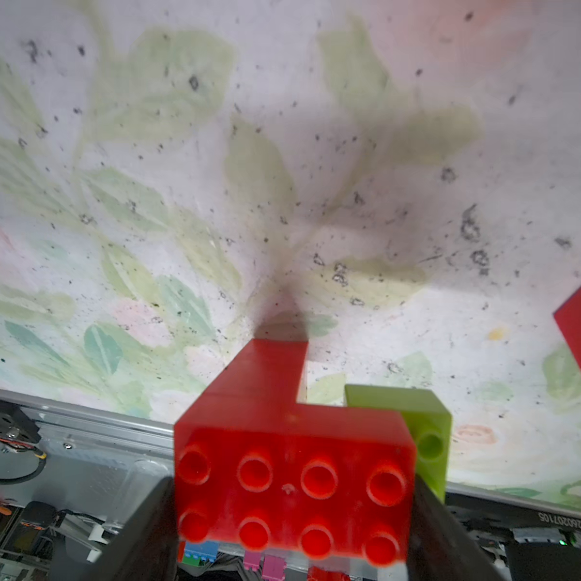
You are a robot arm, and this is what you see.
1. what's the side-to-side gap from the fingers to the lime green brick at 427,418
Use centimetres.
Around 4.5 cm to the right.
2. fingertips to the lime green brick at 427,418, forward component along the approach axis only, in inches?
Around 0.8 in forward.
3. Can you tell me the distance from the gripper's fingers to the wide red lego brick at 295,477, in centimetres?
Roughly 1.5 cm.
